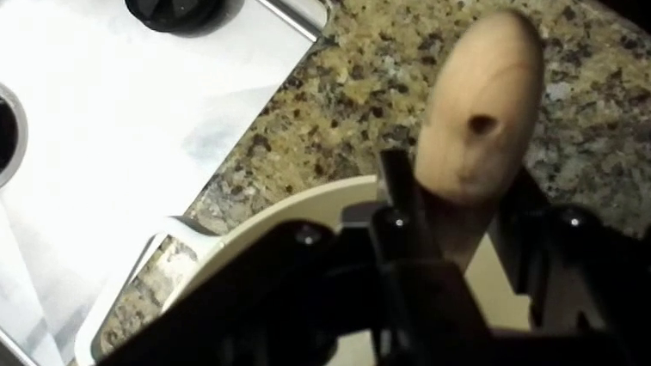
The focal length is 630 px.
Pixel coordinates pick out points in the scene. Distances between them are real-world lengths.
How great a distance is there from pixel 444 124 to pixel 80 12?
0.532m

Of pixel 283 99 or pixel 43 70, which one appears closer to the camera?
pixel 283 99

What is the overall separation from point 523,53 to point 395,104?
23.7cm

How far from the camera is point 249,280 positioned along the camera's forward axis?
11.2 centimetres

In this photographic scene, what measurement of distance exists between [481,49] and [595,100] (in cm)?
24.3

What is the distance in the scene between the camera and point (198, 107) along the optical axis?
21.92 inches

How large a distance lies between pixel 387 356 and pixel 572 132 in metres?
0.283

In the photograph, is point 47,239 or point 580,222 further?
point 47,239

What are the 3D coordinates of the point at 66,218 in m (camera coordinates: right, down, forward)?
(-0.232, 0.031, 0.575)

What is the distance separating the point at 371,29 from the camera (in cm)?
36.6

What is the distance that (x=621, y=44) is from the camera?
0.340 metres

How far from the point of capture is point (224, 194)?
1.250ft

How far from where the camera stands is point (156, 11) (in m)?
0.533

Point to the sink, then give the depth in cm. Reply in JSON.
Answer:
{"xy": [129, 108], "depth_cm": 57.0}

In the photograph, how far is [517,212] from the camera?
15.2 cm

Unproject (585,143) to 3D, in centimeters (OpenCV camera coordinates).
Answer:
(14.3, -2.2, 34.3)

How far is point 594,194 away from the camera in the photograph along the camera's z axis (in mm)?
341
